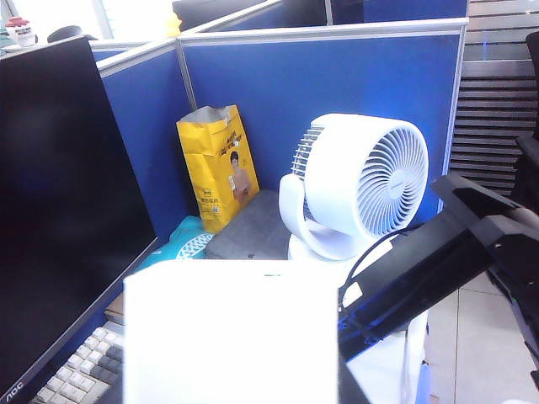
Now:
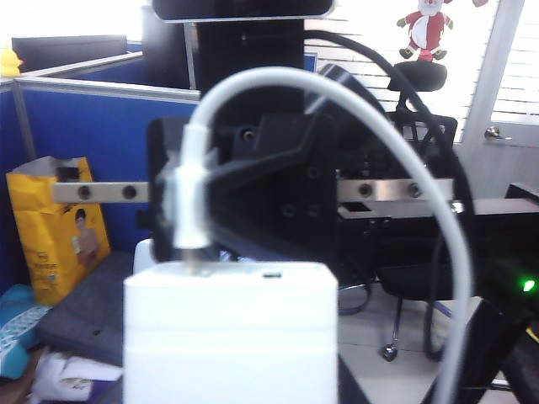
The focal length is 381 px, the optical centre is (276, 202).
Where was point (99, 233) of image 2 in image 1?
[250, 173]
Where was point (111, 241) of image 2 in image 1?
[259, 181]
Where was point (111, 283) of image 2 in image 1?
[261, 216]
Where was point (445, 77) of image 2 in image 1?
out of view
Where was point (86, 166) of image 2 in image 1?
[236, 112]
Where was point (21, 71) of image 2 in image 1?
[181, 30]
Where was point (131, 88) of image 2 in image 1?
[272, 33]
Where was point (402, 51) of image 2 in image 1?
out of view
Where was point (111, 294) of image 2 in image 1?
[261, 225]
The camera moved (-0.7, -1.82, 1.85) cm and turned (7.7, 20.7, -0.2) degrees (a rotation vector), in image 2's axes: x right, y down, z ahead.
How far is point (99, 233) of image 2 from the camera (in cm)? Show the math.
Match in image 1: (250, 173)
Lens distortion: small
Corrected for the turn = (250, 173) rotated by (-7.7, -20.7, 0.2) degrees = (101, 224)
Shift in y = 224 - 233 = -9 px, too small to triangulate
Depth ≈ 84.7 cm
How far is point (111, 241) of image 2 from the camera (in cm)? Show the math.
Match in image 1: (259, 181)
Lens distortion: small
Corrected for the turn = (259, 181) rotated by (-7.7, -20.7, 0.2) degrees = (112, 233)
Shift in y = 233 - 241 = -8 px, too small to triangulate
Depth ≈ 89.9 cm
